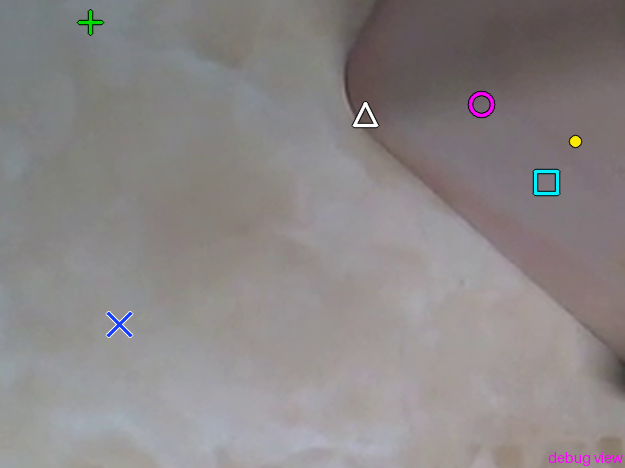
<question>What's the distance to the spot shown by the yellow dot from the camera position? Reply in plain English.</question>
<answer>Roughly 15.3cm.</answer>
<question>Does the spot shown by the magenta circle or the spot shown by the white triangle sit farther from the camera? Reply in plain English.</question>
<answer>The spot shown by the white triangle, by depth.</answer>
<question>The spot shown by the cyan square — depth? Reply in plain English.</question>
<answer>16.9cm.</answer>
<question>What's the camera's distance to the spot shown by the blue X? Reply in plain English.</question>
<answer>Somewhere near 16.2cm.</answer>
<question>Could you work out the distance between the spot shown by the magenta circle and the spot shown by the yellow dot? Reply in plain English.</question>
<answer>I'd say 1.7cm.</answer>
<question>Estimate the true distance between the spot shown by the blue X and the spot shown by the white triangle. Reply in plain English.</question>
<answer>Approximately 6.3cm.</answer>
